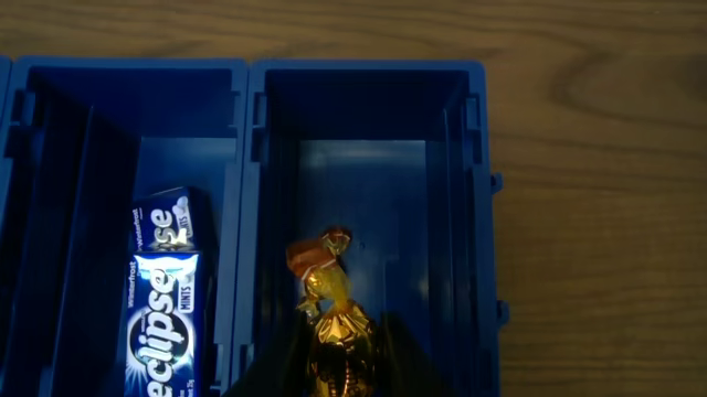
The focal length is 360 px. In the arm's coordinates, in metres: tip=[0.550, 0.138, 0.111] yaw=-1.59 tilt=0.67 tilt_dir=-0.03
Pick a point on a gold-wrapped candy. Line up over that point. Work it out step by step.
Gold-wrapped candy: pixel (330, 320)
Spot straight below the gripper: (352, 312)
Gap right in the picture ~ -0.006 m
Gap up in the picture ~ 0.000 m
Picture right, in the arm's axes = (cos(yaw), sin(yaw)) = (cos(-1.59), sin(-1.59)) = (-0.019, -1.000)
Picture up, in the arm's axes = (-sin(yaw), cos(yaw)) = (1.000, -0.019)
Move = gap right * picture right + gap up * picture up = -0.006 * (-0.019, -1.000) + 0.000 * (1.000, -0.019) = (0.000, 0.006) m
Goal = tip + move = (0.550, 0.138) + (0.000, 0.006) = (0.550, 0.144) m
Distance to move = sqrt(0.000**2 + 0.006**2) = 0.006 m
Lined up before moving (within 0.02 m)? 0.006 < 0.02, so yes
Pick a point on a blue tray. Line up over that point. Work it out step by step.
Blue tray: pixel (249, 165)
Spot straight below the gripper: (352, 312)
Gap right in the picture ~ -0.043 m
Gap up in the picture ~ 0.051 m
Picture right, in the arm's axes = (cos(yaw), sin(yaw)) = (cos(-1.59), sin(-1.59)) = (-0.019, -1.000)
Picture up, in the arm's axes = (-sin(yaw), cos(yaw)) = (1.000, -0.019)
Move = gap right * picture right + gap up * picture up = -0.043 * (-0.019, -1.000) + 0.051 * (1.000, -0.019) = (0.052, 0.042) m
Goal = tip + move = (0.550, 0.138) + (0.052, 0.042) = (0.602, 0.180) m
Distance to move = sqrt(0.052**2 + 0.042**2) = 0.067 m
Lined up before moving (within 0.02 m)? 0.067 >= 0.02, so no
